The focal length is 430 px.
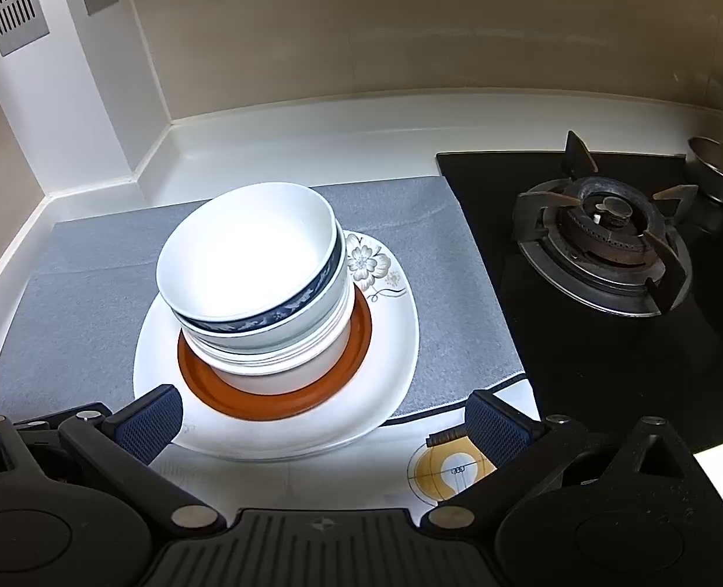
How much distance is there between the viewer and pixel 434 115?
567 mm

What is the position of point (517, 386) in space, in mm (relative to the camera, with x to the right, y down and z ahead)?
(107, 63, 280)

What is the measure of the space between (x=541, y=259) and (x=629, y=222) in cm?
11.6

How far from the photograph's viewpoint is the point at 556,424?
0.088 m

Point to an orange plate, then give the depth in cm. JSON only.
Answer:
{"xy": [269, 398], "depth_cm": 28.6}

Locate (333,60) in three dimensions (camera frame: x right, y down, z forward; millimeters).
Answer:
(-32, -310, 523)

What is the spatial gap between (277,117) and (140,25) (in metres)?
0.239

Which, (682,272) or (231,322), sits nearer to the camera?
(231,322)

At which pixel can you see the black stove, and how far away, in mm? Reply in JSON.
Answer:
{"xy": [620, 317], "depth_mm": 343}

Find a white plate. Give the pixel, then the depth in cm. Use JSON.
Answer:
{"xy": [387, 364], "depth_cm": 29.8}

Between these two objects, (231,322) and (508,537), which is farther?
(231,322)

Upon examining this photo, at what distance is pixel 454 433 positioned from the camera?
0.283m

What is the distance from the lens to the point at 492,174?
1.625ft

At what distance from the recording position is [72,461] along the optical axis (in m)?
0.070

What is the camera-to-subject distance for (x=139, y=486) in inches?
2.41

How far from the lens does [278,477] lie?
27.2 centimetres

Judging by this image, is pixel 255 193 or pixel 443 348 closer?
pixel 255 193

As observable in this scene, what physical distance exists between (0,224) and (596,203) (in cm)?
67.3

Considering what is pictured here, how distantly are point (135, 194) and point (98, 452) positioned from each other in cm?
49.6

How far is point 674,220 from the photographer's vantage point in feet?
1.316
